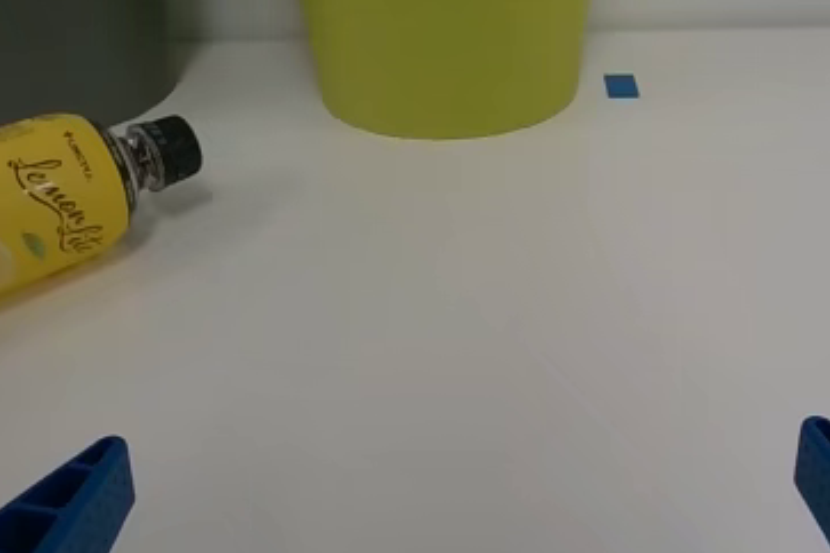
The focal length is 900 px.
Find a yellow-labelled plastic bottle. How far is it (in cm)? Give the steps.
Pixel: (5, 209)
Edges: (17, 124), (70, 265)
Size in pixels = √((70 - 17)² + (265 - 124)²) = 151 px
Actual size ≈ 6.1 cm
Depth = focal length × actual size / size in pixels = 900 × 6.1 / 151 = 36.4 cm
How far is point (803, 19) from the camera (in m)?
0.643
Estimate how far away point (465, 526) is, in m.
0.258
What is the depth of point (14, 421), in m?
0.302
